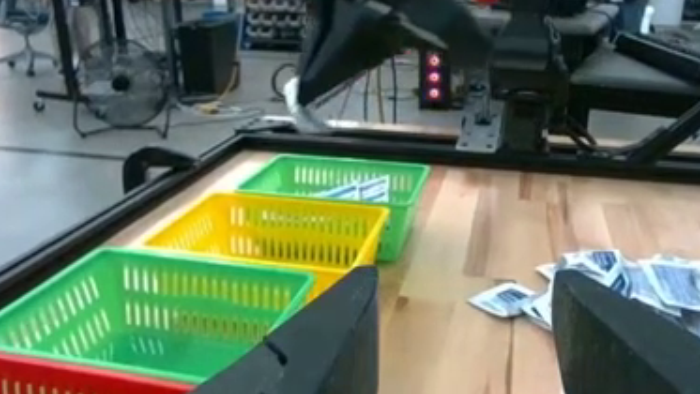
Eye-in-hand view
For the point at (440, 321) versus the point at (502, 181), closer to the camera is the point at (440, 321).
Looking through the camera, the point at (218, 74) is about 4.04 m away.
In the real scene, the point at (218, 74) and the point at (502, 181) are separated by 3.57 m, point to point.
